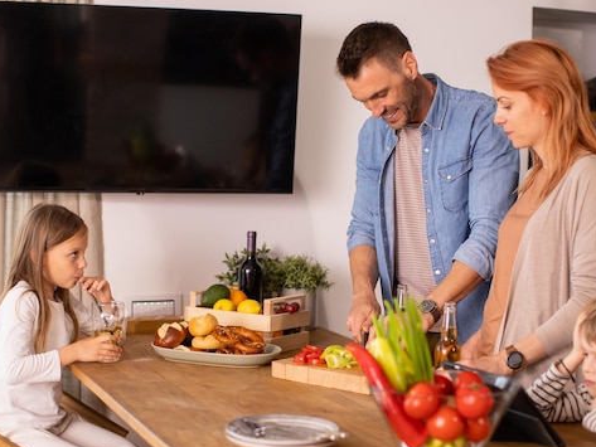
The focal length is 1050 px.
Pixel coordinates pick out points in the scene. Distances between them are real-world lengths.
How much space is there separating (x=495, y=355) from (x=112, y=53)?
1958 millimetres

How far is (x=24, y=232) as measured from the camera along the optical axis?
3.11m

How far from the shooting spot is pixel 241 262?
12.2 ft

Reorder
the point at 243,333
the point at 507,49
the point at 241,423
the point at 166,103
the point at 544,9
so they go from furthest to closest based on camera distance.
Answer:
the point at 544,9 > the point at 166,103 > the point at 243,333 > the point at 507,49 > the point at 241,423

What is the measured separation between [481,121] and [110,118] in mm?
1354

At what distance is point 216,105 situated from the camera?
384 cm

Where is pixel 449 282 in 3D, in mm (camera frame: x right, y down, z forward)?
(419, 164, 2906)

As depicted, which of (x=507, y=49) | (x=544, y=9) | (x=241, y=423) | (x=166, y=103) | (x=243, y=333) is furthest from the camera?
(x=544, y=9)

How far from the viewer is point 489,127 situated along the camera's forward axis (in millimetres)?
3100

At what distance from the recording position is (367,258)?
3342 mm

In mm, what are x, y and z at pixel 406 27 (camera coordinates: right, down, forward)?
(439, -797, 4261)

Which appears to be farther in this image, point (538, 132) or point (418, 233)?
point (418, 233)

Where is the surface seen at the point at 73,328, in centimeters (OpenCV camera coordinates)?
(-70, 32, 325)

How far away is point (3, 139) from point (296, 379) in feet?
4.97

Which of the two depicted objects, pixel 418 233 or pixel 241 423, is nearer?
pixel 241 423

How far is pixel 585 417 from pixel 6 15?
2.39 metres

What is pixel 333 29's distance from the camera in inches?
162

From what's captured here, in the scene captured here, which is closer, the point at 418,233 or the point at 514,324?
the point at 514,324

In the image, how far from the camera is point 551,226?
7.69ft

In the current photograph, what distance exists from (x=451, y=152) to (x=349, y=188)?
1110mm

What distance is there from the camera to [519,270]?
2.42m

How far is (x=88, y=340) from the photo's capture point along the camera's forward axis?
2992mm

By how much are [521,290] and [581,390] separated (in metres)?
0.28
